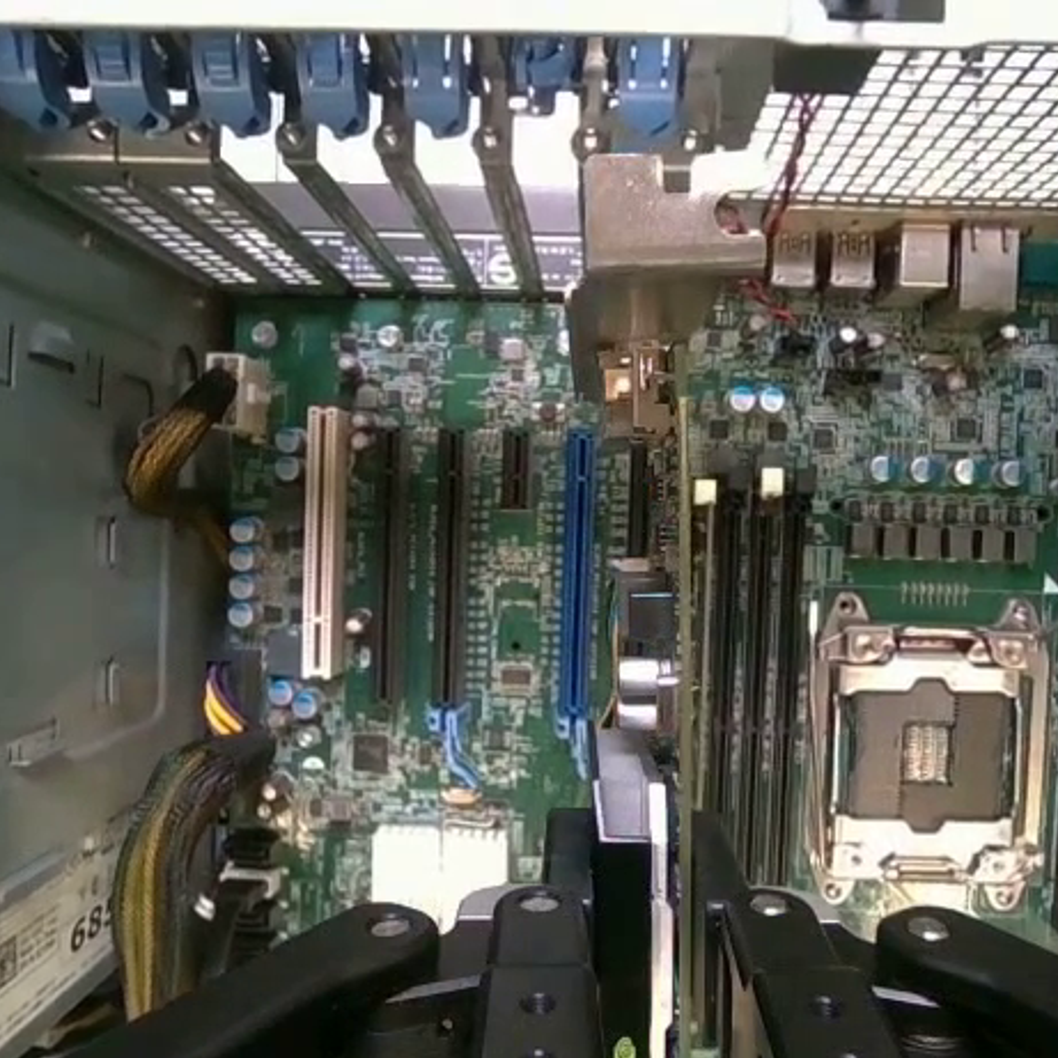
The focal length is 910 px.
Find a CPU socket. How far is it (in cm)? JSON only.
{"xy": [928, 724], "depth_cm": 29.1}
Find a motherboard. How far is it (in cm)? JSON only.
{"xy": [919, 487], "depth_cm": 28.9}
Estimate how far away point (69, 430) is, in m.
0.220
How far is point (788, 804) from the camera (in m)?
0.293
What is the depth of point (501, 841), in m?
0.296
